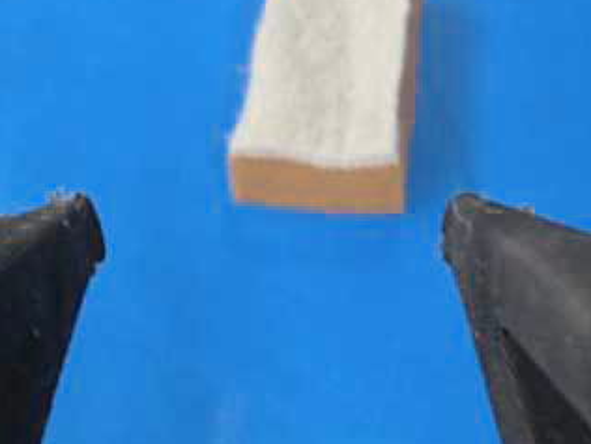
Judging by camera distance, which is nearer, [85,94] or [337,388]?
[337,388]

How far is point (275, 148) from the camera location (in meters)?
0.386

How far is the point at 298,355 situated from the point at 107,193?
0.092 meters

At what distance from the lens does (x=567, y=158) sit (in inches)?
16.18

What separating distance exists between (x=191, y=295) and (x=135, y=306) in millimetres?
18

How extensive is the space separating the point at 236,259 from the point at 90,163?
68mm

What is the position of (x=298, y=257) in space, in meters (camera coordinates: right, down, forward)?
(0.001, 0.011, 0.395)

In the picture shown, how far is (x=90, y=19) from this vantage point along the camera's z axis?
467mm

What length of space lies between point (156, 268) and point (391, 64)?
0.341 ft

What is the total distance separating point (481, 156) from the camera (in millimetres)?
414

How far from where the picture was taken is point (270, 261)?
1.296 ft

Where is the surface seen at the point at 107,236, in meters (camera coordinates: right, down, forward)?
(-0.063, 0.005, 0.406)

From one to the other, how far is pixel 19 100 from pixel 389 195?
14.6 centimetres

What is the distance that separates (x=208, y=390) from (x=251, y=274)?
0.043 meters

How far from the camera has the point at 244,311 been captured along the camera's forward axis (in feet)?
1.262

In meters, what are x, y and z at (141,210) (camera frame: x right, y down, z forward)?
(-0.052, -0.004, 0.411)

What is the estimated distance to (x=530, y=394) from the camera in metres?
0.131

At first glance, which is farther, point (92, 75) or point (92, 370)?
point (92, 75)

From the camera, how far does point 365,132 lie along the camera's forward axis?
1.282ft

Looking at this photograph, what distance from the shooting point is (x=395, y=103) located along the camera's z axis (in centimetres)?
39.6
